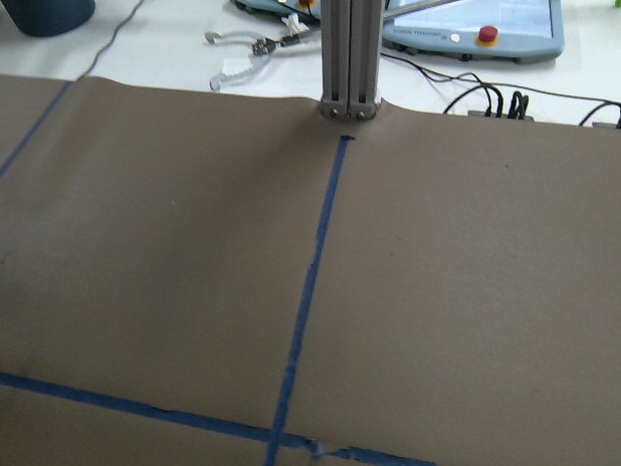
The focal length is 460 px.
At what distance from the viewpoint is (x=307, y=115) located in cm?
58.1

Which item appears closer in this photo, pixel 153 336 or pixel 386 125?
pixel 153 336

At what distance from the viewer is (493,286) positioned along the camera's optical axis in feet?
1.428

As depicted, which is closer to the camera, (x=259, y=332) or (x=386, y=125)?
(x=259, y=332)

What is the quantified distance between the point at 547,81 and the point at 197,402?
703 millimetres

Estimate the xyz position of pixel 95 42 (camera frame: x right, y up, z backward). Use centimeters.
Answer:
(-40.9, 36.4, -88.7)

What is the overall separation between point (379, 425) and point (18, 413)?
0.999ft

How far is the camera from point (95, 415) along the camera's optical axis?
389 mm

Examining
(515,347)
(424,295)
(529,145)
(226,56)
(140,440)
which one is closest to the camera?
(140,440)

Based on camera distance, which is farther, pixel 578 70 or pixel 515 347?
pixel 578 70

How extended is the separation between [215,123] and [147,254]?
198 millimetres

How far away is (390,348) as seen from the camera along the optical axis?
1.336ft

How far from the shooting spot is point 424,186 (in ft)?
1.664

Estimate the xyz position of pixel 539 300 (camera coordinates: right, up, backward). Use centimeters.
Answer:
(20.9, -6.2, -42.5)

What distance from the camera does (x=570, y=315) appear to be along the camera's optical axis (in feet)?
1.362

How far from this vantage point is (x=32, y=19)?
0.874 m

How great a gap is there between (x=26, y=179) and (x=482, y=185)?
1.716 ft

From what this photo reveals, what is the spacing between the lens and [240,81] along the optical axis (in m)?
0.786

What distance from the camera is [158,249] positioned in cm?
48.0

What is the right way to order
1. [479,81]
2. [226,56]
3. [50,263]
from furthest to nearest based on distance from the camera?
[226,56]
[479,81]
[50,263]

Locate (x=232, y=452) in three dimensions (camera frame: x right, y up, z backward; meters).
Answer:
(-0.062, -0.174, -0.366)

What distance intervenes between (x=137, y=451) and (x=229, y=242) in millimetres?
205

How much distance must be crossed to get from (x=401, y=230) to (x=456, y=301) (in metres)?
0.092
